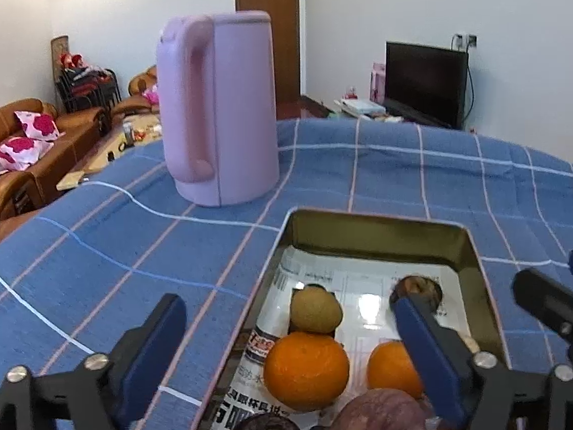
What depth would a depth sensor at the camera report for the big orange? -> roughly 14.0cm
How much is the width of the small green-brown fruit at (315, 310)? -> roughly 3.0cm
